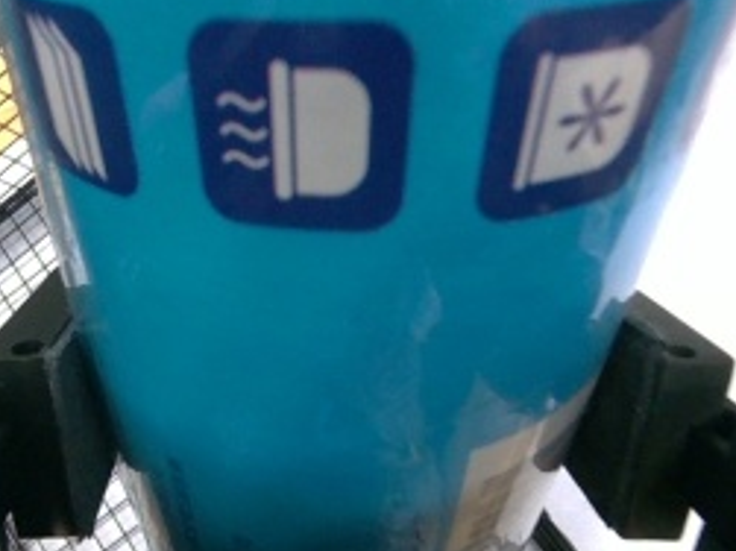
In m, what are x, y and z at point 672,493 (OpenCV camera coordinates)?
(0.039, 0.028, 0.086)

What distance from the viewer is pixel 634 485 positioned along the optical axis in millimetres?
86

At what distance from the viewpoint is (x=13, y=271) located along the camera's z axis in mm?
297

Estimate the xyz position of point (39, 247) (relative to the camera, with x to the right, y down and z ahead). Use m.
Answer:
(-0.163, -0.014, 0.299)

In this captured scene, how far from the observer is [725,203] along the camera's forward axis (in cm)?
29.4

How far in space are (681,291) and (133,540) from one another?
0.872ft

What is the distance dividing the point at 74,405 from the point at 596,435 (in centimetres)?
7.1

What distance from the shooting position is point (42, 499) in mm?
75

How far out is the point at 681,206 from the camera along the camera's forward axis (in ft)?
0.97

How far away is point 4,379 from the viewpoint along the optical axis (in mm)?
70

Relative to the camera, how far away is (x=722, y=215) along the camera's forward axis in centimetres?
29.4

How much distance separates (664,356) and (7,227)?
1.016ft

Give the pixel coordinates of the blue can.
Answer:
(338, 317)

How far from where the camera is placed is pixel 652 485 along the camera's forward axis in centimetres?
8.6
